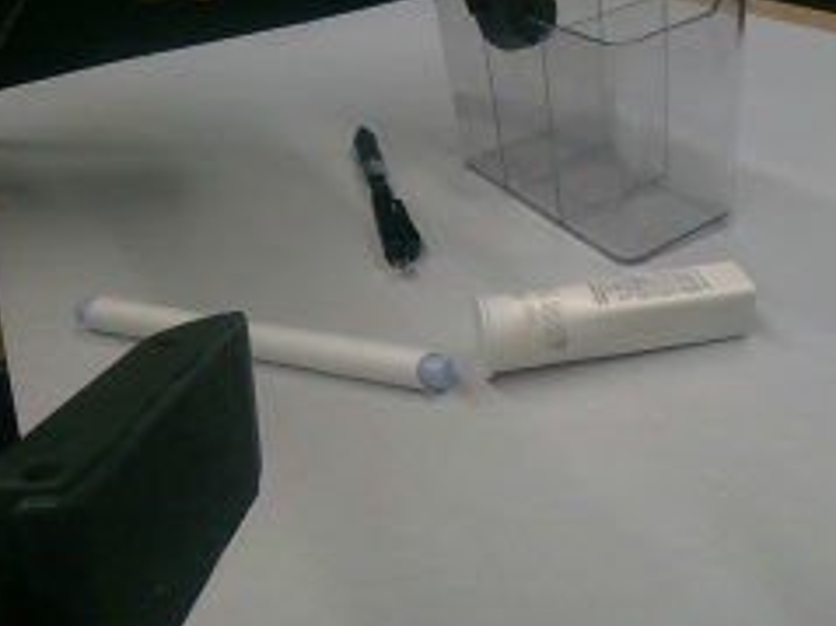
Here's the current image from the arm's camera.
**Question:** If the photo were rotated 180 degrees, which side would the white tube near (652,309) end up on, right or left?
**Answer:** Left

**Question:** Which side of the white tube do I nudge, left or right, so it ends up farther from the middle of the image?
**Answer:** Left

